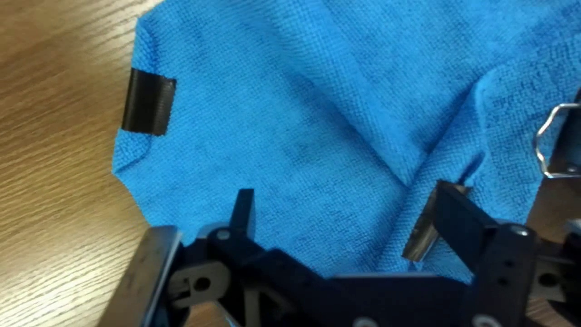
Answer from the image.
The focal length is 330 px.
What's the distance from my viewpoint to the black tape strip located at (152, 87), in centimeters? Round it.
17 cm

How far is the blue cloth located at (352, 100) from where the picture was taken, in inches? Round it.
7 in

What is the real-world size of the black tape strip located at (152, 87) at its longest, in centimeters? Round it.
3 cm

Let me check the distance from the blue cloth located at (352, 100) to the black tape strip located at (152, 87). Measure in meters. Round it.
0.10 m

